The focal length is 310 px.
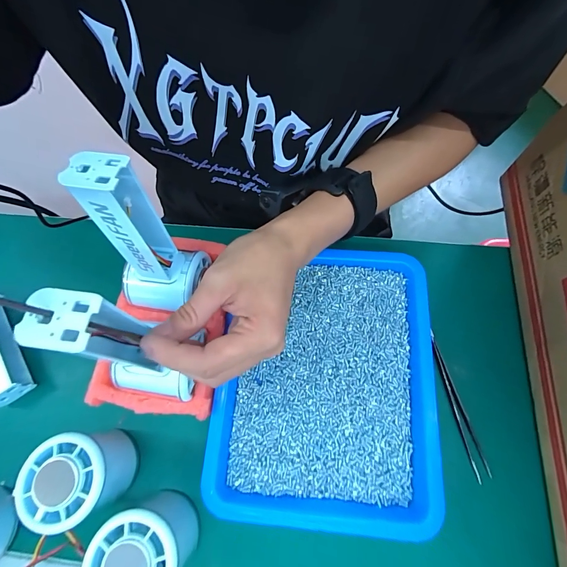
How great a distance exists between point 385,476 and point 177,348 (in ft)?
0.628

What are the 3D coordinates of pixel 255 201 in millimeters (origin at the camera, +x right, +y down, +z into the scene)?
(-30, -87, 330)

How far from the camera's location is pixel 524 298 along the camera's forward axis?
11.00 inches

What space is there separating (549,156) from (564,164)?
0.067ft

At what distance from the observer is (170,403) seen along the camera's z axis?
0.765ft

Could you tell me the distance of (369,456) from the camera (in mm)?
247

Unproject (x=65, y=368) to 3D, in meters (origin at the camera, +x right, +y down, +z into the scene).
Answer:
(-0.209, 0.081, 0.299)

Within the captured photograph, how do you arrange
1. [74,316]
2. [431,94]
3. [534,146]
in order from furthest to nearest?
[534,146]
[431,94]
[74,316]

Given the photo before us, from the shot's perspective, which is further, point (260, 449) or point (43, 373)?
point (43, 373)

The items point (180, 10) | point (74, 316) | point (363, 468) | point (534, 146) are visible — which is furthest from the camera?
point (534, 146)

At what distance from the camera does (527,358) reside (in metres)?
0.270

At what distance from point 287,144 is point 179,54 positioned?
97mm

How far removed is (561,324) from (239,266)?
24.4 centimetres

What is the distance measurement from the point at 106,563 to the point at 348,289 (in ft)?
0.826

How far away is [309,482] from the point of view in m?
0.241

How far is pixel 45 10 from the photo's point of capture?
18.8cm

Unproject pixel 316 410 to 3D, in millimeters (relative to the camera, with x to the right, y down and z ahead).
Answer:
(28, 106, 259)

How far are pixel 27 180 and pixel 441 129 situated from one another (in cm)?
49.5

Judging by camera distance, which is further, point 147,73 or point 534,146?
point 534,146

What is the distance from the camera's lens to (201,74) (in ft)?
0.734

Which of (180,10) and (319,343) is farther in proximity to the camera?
(319,343)

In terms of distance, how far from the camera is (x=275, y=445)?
0.822 ft

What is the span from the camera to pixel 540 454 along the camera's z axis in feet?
0.806
